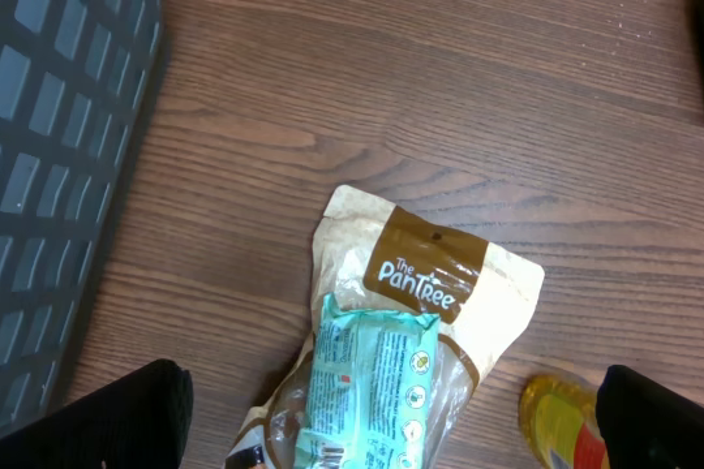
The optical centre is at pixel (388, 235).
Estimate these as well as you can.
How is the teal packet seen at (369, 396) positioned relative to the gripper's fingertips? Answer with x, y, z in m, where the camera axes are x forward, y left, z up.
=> (0.147, 0.010, -0.058)
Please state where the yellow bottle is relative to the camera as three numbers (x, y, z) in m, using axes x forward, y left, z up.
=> (0.253, -0.103, -0.112)
